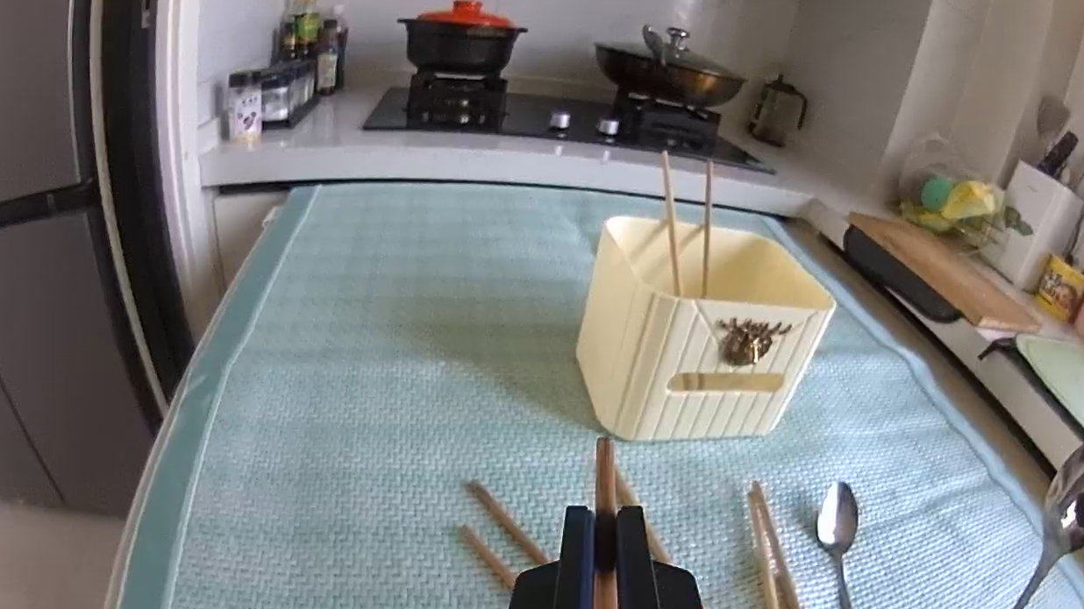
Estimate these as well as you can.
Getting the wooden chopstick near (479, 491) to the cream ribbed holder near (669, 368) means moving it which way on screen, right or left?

right

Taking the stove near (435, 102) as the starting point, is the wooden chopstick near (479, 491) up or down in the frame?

down

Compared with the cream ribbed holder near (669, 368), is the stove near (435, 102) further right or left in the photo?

left

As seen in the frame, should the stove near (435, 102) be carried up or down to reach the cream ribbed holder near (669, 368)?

down

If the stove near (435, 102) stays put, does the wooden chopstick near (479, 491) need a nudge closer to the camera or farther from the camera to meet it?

farther

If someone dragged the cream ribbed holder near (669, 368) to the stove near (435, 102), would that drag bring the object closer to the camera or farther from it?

farther

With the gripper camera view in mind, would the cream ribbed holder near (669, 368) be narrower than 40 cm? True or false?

true

